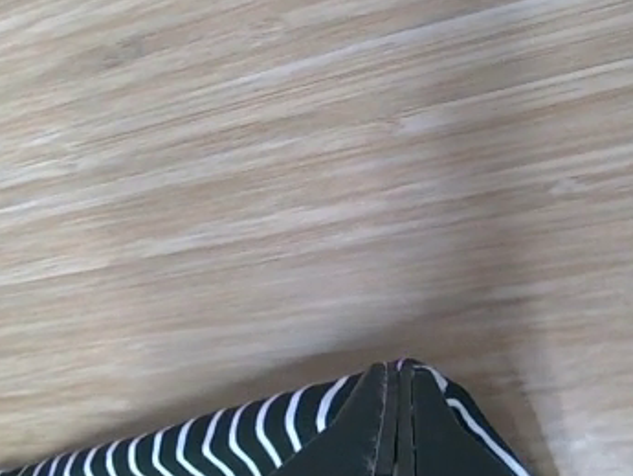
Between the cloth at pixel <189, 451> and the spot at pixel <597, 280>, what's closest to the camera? spot at pixel <597, 280>
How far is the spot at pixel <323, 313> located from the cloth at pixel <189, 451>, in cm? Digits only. 5.7
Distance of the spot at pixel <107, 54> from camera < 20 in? Yes.
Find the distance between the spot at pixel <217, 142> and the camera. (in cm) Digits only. 19.0
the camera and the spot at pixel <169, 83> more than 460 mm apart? No.
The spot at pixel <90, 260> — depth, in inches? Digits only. 8.4
